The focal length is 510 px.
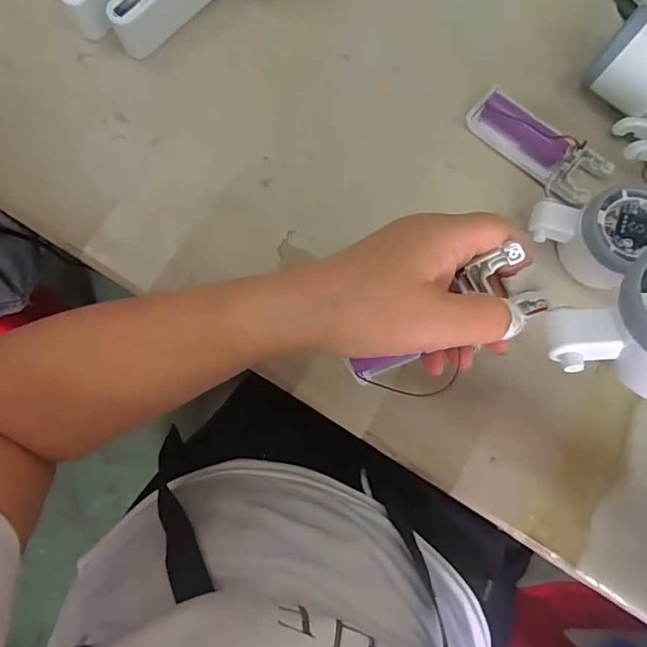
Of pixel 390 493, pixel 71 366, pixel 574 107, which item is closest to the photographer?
pixel 71 366

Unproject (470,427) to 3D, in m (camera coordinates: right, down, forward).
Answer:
(0.098, 0.069, 0.347)

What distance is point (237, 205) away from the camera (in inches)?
13.97

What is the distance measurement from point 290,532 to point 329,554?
3.1cm

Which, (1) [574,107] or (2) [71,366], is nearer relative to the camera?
(2) [71,366]

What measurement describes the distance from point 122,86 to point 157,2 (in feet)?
0.207

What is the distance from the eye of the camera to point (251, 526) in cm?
37.1

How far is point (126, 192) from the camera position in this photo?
356 mm

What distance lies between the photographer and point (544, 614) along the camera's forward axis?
0.892 m

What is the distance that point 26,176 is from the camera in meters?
0.352

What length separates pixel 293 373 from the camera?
341 millimetres

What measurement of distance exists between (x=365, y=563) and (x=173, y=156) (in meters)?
0.323

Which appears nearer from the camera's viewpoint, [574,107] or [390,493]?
[574,107]

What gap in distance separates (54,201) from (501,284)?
30.5 cm

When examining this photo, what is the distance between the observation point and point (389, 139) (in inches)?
14.86

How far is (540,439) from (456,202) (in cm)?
17.6

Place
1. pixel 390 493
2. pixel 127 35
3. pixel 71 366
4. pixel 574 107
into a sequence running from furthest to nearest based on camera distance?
pixel 390 493 → pixel 574 107 → pixel 127 35 → pixel 71 366

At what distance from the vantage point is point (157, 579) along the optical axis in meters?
0.344

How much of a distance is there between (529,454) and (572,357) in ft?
0.488

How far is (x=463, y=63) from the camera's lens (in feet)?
1.269

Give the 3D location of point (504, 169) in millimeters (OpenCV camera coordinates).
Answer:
(134, -115, 375)

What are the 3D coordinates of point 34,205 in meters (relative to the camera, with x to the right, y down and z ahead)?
(-0.205, -0.084, 0.348)

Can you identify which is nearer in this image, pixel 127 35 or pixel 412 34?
pixel 127 35
